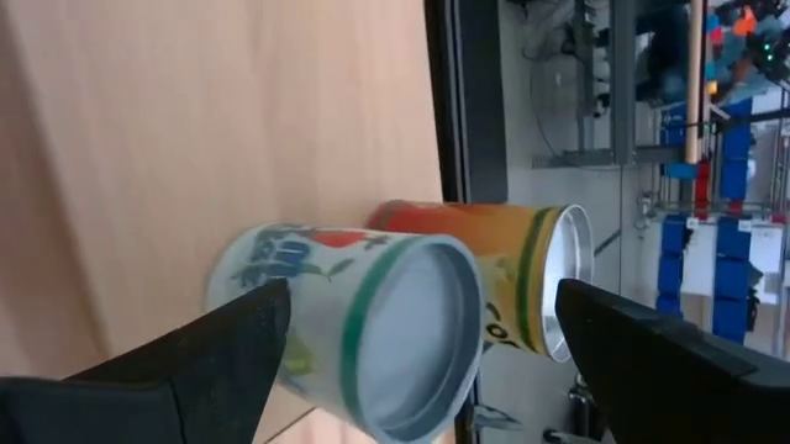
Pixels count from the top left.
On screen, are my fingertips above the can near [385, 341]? Yes.
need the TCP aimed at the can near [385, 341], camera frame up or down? Down.
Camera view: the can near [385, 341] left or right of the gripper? Left.
